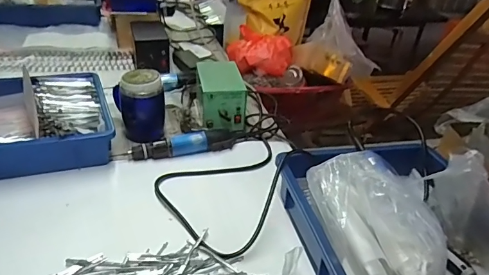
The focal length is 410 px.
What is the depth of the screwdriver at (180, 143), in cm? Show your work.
Edge pixels: (113, 155), (248, 136)
Actual size across the view ≈ 26.1 cm
Size in the image = √((248 − 113)² + (155 − 136)²) = 136 px
Distance = focal length × actual size ÷ size in the image = 410 × 26.1 ÷ 136 = 78.7 cm
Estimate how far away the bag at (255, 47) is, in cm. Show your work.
Edge pixels: (225, 49), (292, 49)
Actual size across the view ≈ 17.9 cm
Size in the image = 292 − 225 = 67 px
Distance = focal length × actual size ÷ size in the image = 410 × 17.9 ÷ 67 = 109.5 cm
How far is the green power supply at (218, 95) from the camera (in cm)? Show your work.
Edge pixels: (219, 60), (228, 129)
Actual size across the view ≈ 15.0 cm
Size in the image = √((228 − 219)² + (129 − 60)²) = 70 px
Distance = focal length × actual size ÷ size in the image = 410 × 15.0 ÷ 70 = 87.9 cm
